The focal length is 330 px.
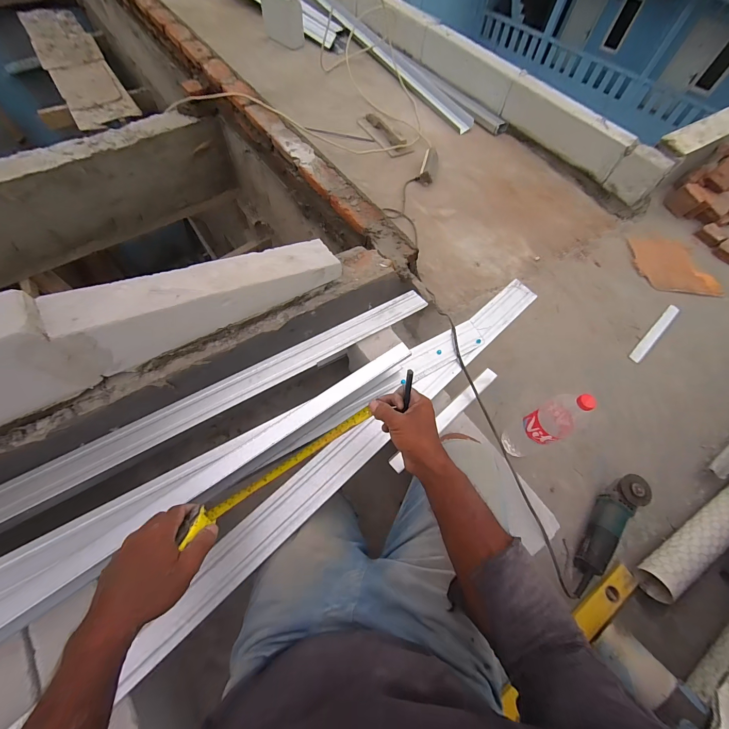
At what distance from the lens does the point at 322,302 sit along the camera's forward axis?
86.1 cm

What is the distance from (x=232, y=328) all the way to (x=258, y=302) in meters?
0.091

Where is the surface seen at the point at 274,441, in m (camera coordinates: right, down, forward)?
(-0.149, 0.126, 0.539)

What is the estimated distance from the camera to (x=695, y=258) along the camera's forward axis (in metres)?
1.263

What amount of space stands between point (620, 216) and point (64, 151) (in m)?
2.283

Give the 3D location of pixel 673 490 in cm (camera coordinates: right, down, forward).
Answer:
(80.0, 32.5, 84.9)

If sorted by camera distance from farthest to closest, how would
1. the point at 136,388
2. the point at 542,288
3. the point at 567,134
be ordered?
the point at 567,134, the point at 542,288, the point at 136,388

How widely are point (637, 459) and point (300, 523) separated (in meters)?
0.894

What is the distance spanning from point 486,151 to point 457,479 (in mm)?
1614

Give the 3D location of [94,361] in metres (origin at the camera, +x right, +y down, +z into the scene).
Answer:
(-0.530, -0.006, 0.642)

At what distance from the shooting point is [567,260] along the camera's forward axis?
1.223m

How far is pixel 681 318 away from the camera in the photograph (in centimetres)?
109.9

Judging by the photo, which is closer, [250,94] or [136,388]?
[136,388]

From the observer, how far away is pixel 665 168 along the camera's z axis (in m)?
1.178

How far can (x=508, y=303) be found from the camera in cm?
83.8

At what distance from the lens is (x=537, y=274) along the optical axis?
1.193 metres

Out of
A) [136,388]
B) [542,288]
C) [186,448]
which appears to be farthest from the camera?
[542,288]

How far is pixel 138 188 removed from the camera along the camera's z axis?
5.088ft

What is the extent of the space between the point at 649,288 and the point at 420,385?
3.470ft

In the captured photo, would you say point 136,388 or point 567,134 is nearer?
point 136,388

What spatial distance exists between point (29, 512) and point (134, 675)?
13.30 inches

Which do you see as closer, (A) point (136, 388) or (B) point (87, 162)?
(A) point (136, 388)

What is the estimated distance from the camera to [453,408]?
0.735 m
